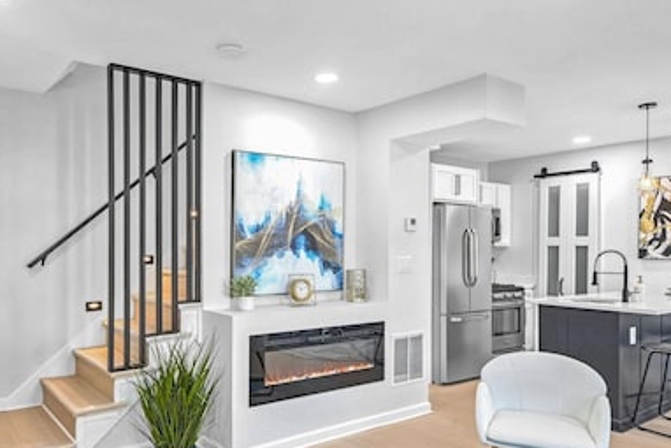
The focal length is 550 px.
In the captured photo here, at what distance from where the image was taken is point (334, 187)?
4491 millimetres

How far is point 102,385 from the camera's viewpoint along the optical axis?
341 centimetres

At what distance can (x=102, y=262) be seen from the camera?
4.09 metres

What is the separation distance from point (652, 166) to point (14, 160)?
588cm

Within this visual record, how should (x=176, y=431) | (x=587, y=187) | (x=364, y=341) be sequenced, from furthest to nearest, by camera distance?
(x=587, y=187)
(x=364, y=341)
(x=176, y=431)

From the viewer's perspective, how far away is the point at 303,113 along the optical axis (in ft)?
14.1

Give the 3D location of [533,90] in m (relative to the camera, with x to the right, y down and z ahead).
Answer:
(1.38, -0.94, 4.12)

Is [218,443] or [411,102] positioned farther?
[411,102]

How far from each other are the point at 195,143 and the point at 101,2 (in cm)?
136

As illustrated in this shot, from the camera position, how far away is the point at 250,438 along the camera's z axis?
3.40 m

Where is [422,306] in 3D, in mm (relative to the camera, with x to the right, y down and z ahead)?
(699, 688, 4630)

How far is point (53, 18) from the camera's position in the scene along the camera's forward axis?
2.62 meters

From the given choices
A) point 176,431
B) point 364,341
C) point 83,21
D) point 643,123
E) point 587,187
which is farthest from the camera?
point 587,187

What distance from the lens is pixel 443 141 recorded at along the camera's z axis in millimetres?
4287

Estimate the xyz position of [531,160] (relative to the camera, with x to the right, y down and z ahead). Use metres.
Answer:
(2.35, -0.76, 7.03)

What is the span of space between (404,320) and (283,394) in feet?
4.23

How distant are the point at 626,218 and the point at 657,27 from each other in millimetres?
3477

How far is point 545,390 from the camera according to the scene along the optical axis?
3023 millimetres

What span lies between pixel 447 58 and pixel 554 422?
6.85 ft

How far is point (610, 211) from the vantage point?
6188mm

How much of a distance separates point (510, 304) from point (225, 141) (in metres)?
4.05

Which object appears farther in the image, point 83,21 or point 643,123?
point 643,123

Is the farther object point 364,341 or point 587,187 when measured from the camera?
point 587,187
